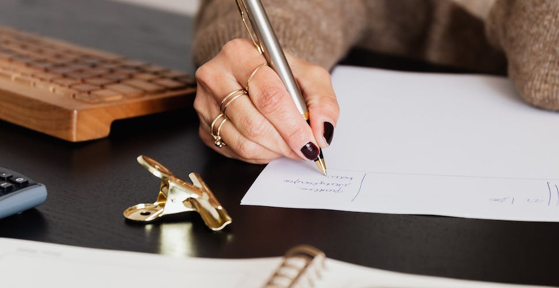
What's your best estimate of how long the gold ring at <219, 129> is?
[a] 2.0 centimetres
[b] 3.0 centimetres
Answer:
a
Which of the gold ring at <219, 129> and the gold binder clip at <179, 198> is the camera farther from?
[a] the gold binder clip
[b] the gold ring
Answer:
b
